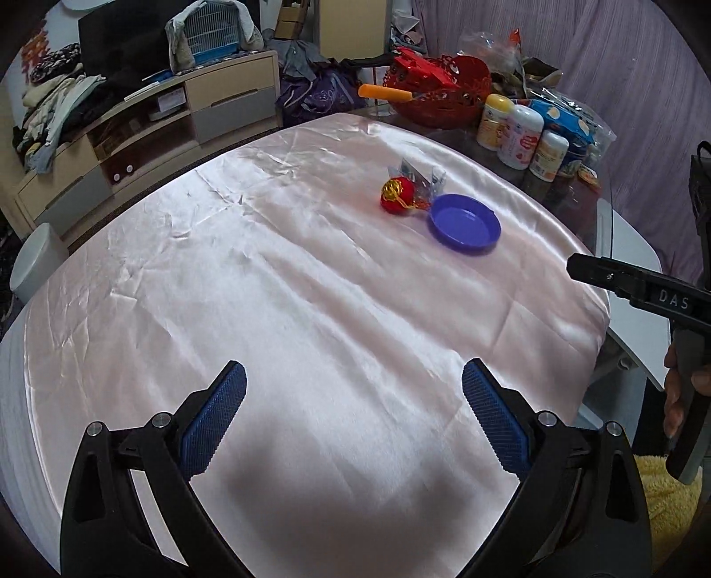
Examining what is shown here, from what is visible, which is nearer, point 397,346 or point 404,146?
point 397,346

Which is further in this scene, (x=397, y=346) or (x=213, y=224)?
(x=213, y=224)

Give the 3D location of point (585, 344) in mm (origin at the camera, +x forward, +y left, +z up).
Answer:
(184, -214, -54)

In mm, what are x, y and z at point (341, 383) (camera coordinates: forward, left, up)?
(170, 10, -63)

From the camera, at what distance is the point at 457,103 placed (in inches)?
13.72

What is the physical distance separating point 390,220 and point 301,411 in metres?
0.191

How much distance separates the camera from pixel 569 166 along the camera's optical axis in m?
0.368

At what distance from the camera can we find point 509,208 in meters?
0.275

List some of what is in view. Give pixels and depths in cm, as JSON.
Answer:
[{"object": "counter", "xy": [276, 320], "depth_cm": 19.4}]

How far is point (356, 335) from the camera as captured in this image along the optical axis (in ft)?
0.624

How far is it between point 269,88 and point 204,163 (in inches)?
45.26

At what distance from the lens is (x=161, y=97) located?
2.543ft

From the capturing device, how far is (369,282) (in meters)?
0.217

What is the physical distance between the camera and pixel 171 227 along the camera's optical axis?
25.3 centimetres

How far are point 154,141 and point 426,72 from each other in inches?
55.75

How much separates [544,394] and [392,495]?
5.29 inches

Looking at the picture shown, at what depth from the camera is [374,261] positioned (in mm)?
230

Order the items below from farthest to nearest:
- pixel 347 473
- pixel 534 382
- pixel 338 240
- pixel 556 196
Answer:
pixel 556 196 → pixel 338 240 → pixel 534 382 → pixel 347 473
